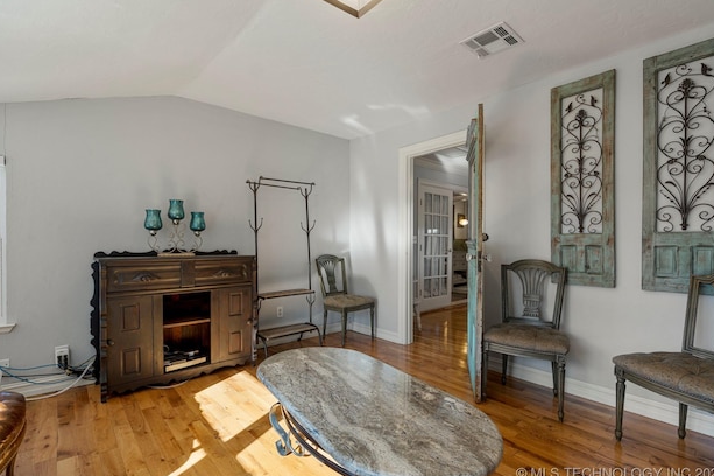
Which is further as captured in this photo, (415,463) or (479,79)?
(479,79)

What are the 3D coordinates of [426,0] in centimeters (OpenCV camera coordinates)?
(38, -128, 182)

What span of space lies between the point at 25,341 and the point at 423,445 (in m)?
3.09

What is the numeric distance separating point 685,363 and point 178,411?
311cm

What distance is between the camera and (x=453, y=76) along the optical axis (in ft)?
8.89

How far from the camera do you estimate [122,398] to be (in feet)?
8.23

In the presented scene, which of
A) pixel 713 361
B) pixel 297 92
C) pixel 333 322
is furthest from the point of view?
pixel 333 322

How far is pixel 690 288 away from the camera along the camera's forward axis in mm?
2047

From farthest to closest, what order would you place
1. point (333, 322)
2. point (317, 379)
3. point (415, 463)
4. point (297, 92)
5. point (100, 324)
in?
point (333, 322)
point (297, 92)
point (100, 324)
point (317, 379)
point (415, 463)

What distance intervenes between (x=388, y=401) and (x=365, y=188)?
3.29 m

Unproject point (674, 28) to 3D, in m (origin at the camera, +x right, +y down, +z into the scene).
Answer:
(1.97, -1.30, 2.09)

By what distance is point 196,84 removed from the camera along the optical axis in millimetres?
2922

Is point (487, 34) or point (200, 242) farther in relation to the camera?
point (200, 242)

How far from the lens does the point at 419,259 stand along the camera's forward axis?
5.56 meters

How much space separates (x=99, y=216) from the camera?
2.82m

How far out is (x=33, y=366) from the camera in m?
2.54

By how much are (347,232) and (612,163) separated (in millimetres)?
2920

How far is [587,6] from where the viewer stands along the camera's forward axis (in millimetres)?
1878

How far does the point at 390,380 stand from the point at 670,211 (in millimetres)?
2154

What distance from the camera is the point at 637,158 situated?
2311 millimetres

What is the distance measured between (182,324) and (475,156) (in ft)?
8.93

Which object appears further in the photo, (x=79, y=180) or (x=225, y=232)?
(x=225, y=232)

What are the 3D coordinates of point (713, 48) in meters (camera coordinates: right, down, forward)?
(2.15, -1.14, 2.03)
